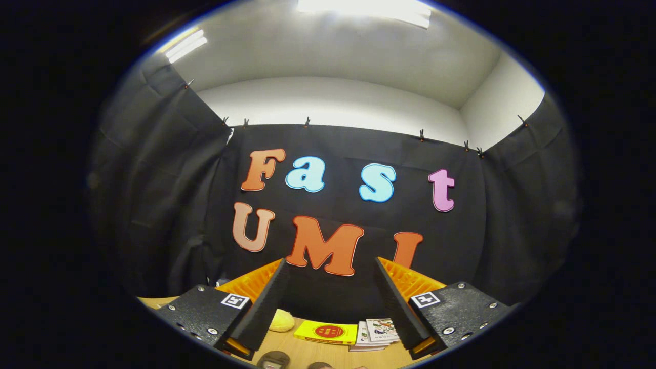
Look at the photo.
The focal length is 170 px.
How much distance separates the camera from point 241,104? around 1.75 m
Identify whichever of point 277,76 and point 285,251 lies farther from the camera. point 277,76
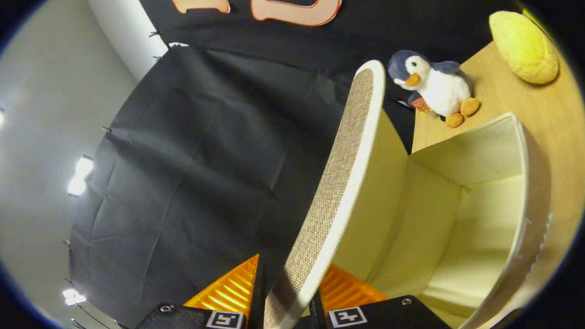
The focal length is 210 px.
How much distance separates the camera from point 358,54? around 0.68 m
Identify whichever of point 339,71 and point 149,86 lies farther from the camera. point 149,86
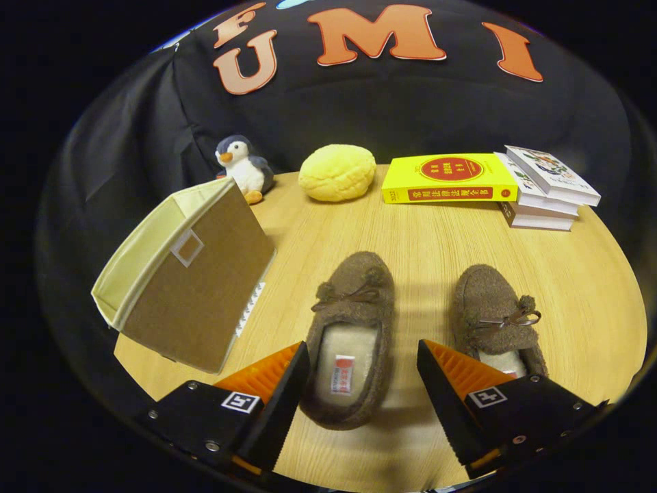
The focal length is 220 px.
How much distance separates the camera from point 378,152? around 0.60 m
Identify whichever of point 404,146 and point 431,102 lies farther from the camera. point 404,146
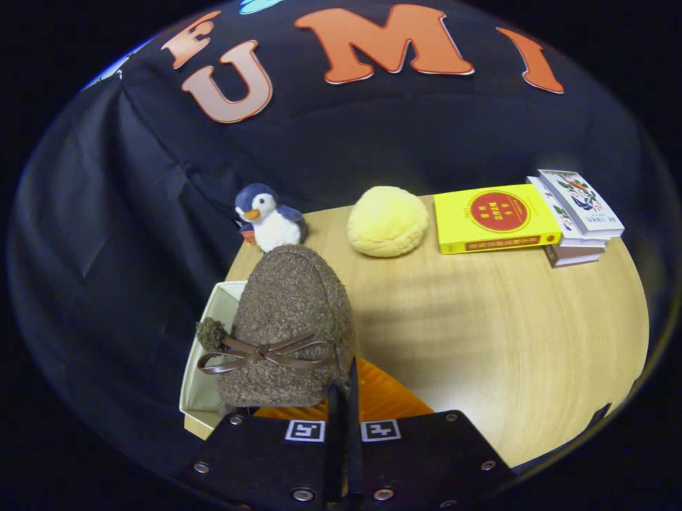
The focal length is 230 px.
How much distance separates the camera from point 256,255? around 0.65 m
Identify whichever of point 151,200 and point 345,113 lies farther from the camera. point 151,200
